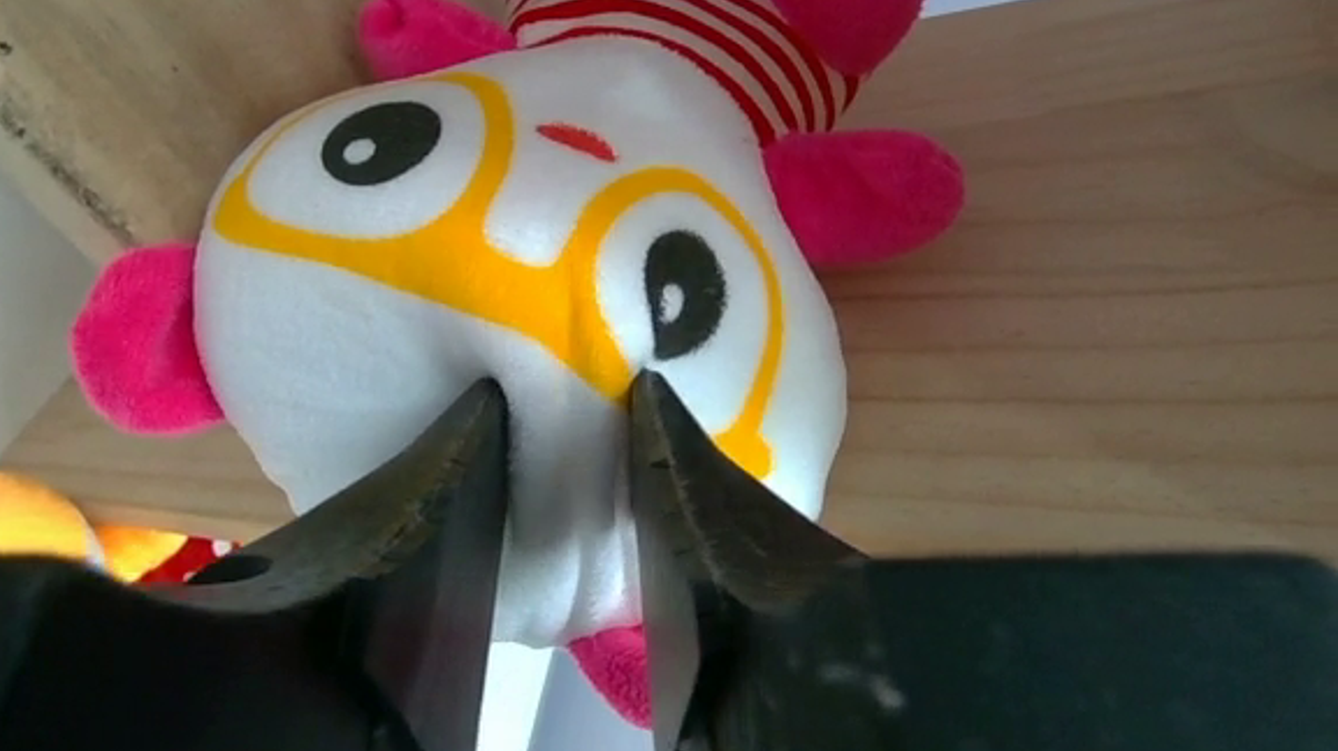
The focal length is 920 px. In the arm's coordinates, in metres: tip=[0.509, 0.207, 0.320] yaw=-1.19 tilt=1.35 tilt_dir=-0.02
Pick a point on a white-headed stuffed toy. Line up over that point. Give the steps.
White-headed stuffed toy: at (604, 186)
Going straight down, the gripper lands at: (568, 391)
Offset right in the picture ≈ -0.010 m (as if seen from straight overhead; perspective puts the point's pixel right of the landing spot)
Offset up in the picture ≈ 0.030 m
Picture right, in the arm's axes = (cos(yaw), sin(yaw)) = (cos(-1.19), sin(-1.19)) = (0.372, -0.928)
Picture up, in the arm's axes = (-sin(yaw), cos(yaw)) = (0.928, 0.372)
Move = offset right × picture right + offset up × picture up = -0.010 × (0.372, -0.928) + 0.030 × (0.928, 0.372) = (0.024, 0.020) m
Target = tip + move = (0.509, 0.207) + (0.024, 0.020) = (0.533, 0.227) m
Distance to move = √(0.024² + 0.020²) = 0.031 m
Lined up already (within 0.02 m)? 0.031 ≥ 0.02, so no
